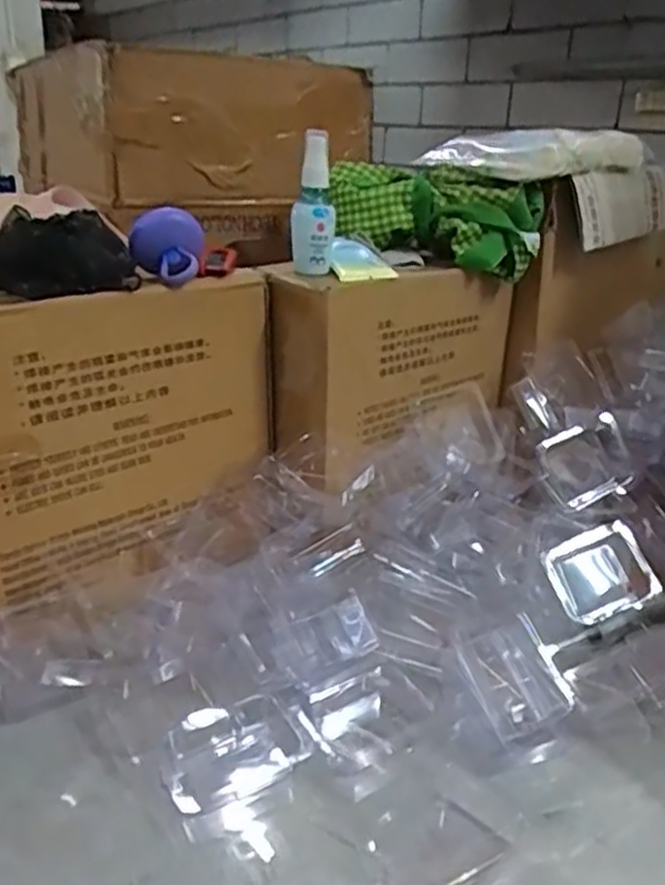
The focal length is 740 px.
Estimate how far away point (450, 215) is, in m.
0.717
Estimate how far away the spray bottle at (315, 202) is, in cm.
64.7
